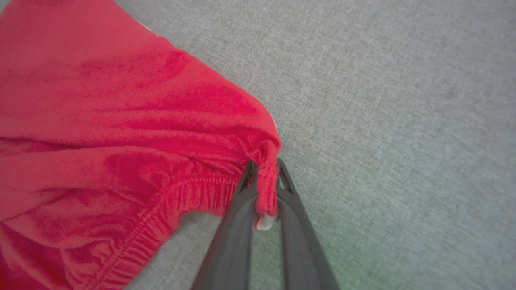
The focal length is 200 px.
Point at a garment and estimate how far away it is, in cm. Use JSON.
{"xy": [133, 132], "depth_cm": 11.0}
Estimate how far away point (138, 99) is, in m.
0.116
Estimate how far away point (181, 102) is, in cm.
11.3
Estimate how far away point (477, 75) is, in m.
0.112
